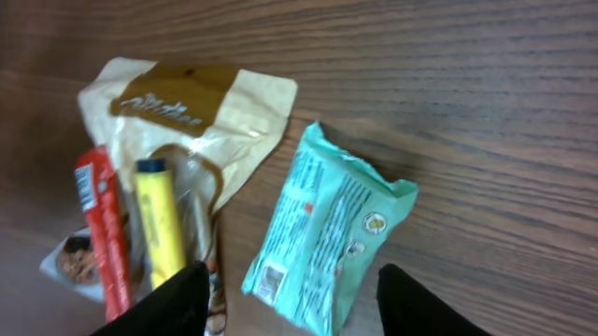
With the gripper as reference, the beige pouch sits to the left.
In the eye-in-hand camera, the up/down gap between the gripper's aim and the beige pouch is 2.6 centimetres up.
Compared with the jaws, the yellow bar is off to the left.
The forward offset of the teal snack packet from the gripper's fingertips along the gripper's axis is 6.9 centimetres.
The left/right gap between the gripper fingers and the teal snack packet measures 1.5 centimetres to the right.
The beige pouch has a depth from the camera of 19.9 centimetres.
